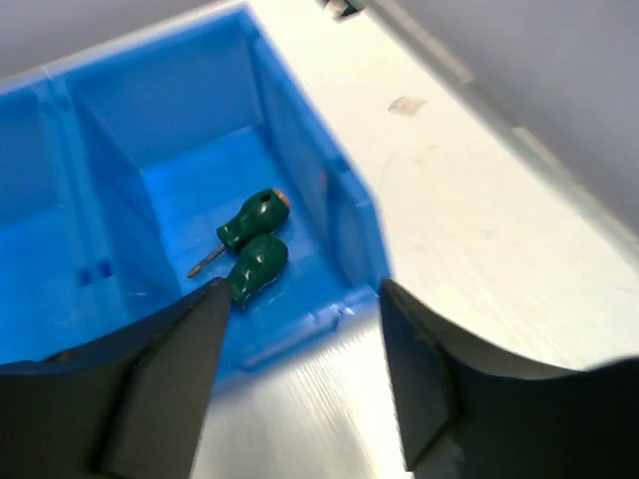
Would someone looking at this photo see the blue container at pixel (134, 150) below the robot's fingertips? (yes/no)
no
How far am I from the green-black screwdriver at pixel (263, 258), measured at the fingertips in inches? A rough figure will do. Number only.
6
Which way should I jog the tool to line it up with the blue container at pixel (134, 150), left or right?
left
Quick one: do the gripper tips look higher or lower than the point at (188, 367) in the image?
higher
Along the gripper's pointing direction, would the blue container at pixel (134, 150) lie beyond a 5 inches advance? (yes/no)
yes
